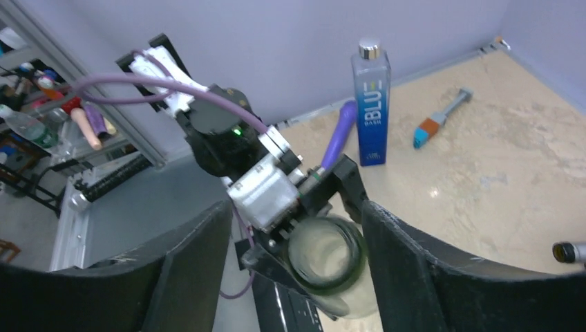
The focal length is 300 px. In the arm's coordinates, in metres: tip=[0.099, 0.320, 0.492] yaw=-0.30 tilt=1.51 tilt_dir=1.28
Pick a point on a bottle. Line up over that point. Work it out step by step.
Bottle: pixel (371, 67)
Spot straight below the gripper: below the picture
Gap right in the picture ≈ 0.089 m
Gap up in the picture ≈ 0.361 m
Picture right, in the arm's axes = (cos(yaw), sin(yaw)) = (cos(-0.30), sin(-0.30)) = (0.955, -0.296)
Picture up, in the arm's axes = (-sin(yaw), cos(yaw)) = (0.296, 0.955)
Move = gap right × picture right + gap up × picture up = 0.089 × (0.955, -0.296) + 0.361 × (0.296, 0.955) = (0.192, 0.318) m
Goal = tip + move = (0.099, 0.320) + (0.192, 0.318) = (0.291, 0.638) m
Distance to move = √(0.192² + 0.318²) = 0.371 m
Lined up before the move (within 0.02 m)? 0.371 ≥ 0.02, so no
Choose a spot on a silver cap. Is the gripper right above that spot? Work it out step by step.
Silver cap: pixel (369, 44)
Spot straight below the gripper: below the picture
Gap right in the picture ≈ 0.089 m
Gap up in the picture ≈ 0.375 m
Picture right, in the arm's axes = (cos(yaw), sin(yaw)) = (cos(-0.30), sin(-0.30)) = (0.955, -0.296)
Picture up, in the arm's axes = (-sin(yaw), cos(yaw)) = (0.296, 0.955)
Move = gap right × picture right + gap up × picture up = 0.089 × (0.955, -0.296) + 0.375 × (0.296, 0.955) = (0.196, 0.332) m
Goal = tip + move = (0.099, 0.320) + (0.196, 0.332) = (0.295, 0.652) m
Distance to move = √(0.196² + 0.332²) = 0.386 m
Lined up (within 0.02 m)? 0.386 ≥ 0.02, so no
